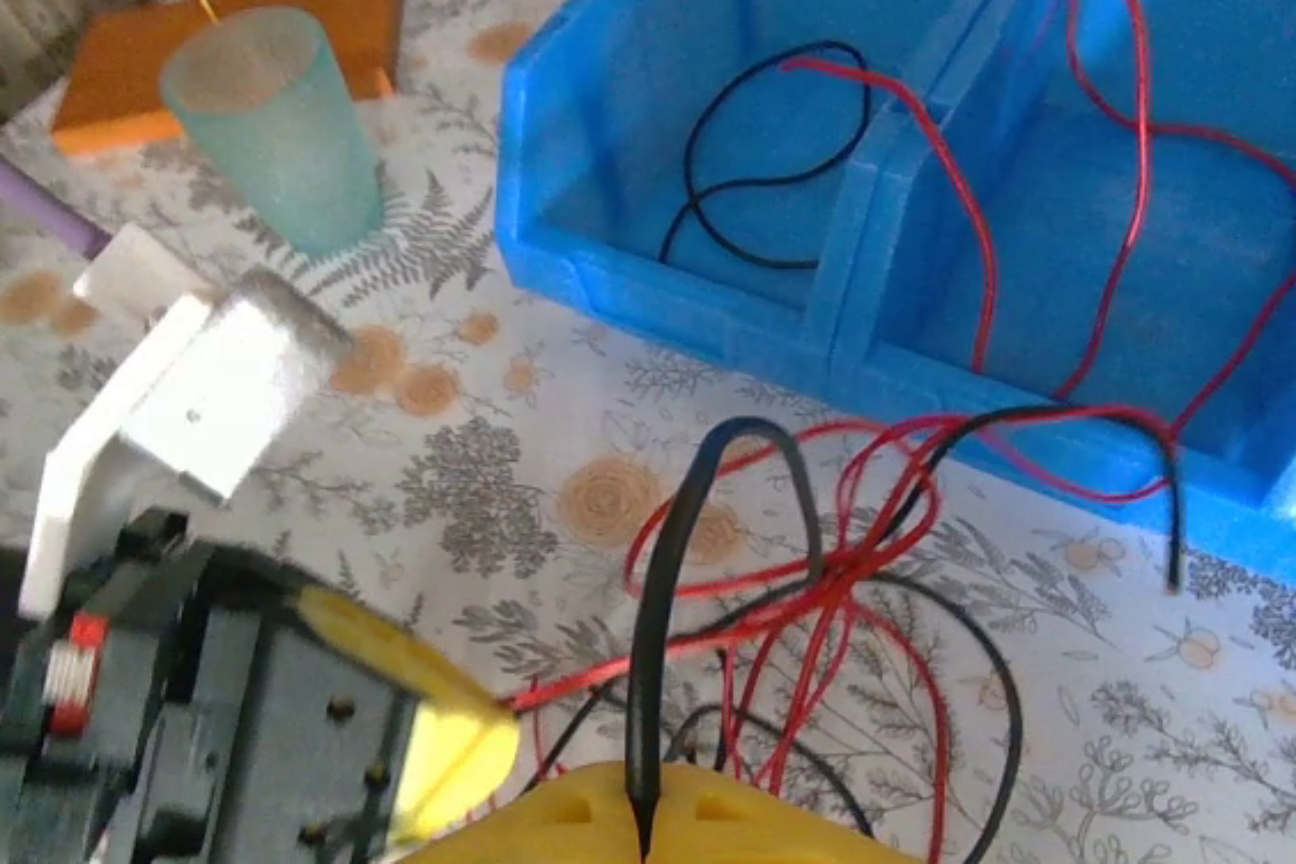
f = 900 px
Input: width of the teal cup less than 3.8 centimeters?
Output: no
Input: which way should the teal cup move sideways to be horizontally centered in the image? one word please.
Output: right
